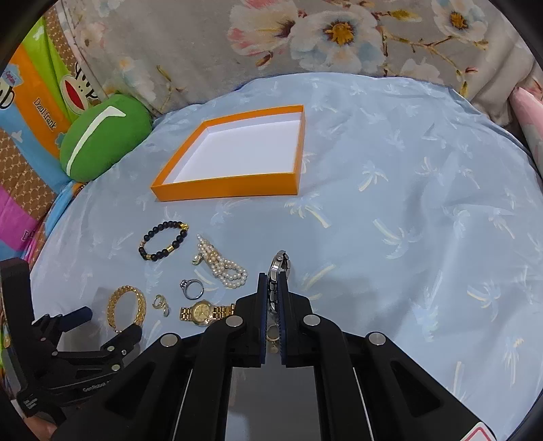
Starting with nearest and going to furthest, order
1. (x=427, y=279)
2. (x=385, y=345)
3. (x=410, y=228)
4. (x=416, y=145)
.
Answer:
1. (x=385, y=345)
2. (x=427, y=279)
3. (x=410, y=228)
4. (x=416, y=145)

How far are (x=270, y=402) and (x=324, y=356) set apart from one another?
9.6 cm

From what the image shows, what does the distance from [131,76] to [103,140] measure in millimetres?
217

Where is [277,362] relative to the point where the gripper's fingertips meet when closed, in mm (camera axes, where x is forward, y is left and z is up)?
(1, -2, -61)

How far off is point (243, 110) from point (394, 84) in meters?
0.355

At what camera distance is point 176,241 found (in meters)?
0.218

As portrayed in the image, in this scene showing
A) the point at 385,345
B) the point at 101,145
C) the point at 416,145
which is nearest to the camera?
the point at 385,345

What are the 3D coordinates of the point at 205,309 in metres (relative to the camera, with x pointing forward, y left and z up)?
(0.162, 0.057, -0.069)

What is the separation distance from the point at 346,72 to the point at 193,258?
522 mm

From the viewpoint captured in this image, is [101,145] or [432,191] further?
[101,145]

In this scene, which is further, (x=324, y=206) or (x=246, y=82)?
(x=246, y=82)

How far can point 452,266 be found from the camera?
136mm

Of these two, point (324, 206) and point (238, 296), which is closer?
point (238, 296)

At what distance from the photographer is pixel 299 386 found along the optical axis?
0.116m

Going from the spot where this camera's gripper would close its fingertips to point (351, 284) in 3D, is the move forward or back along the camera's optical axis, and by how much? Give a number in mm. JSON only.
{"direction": "forward", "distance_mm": 28}

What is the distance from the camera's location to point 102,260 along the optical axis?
235 millimetres

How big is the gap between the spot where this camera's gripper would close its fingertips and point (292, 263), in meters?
0.056

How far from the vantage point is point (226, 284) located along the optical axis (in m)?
0.178

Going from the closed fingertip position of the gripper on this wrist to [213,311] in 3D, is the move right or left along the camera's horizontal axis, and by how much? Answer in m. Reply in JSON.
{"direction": "left", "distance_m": 0.050}

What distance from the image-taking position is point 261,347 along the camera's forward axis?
0.229ft

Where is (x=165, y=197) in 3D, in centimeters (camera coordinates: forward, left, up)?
(27.7, 15.7, 4.5)

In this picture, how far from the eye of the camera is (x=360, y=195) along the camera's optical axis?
8.51 inches

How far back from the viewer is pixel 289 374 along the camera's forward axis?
123mm

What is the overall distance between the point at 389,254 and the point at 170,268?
21.7 centimetres

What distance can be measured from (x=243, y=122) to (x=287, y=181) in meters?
0.233

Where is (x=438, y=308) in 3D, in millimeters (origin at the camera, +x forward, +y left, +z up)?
(121, -134, -65)

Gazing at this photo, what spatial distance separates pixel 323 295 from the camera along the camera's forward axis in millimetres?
157
